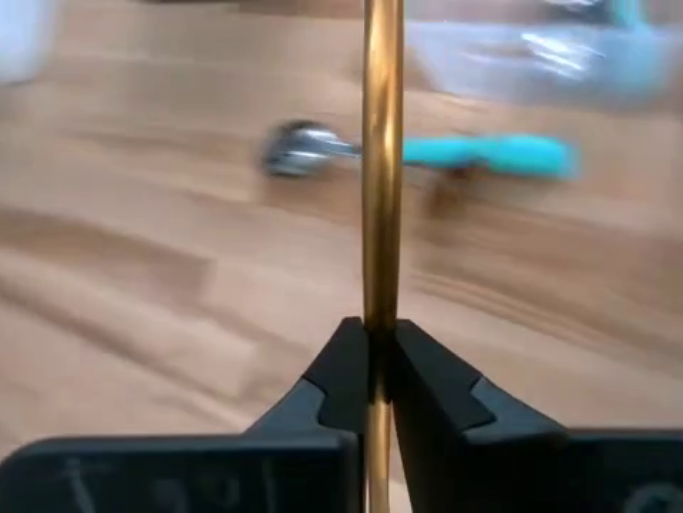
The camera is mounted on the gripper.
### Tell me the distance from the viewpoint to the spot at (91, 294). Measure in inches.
approx. 13.9 in

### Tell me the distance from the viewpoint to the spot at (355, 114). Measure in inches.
approx. 11.6 in

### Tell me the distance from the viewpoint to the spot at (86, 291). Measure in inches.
approx. 14.0 in

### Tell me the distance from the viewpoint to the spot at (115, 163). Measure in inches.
approx. 14.3 in

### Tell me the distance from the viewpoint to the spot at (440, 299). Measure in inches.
approx. 10.3 in

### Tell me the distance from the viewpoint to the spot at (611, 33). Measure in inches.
approx. 9.7 in

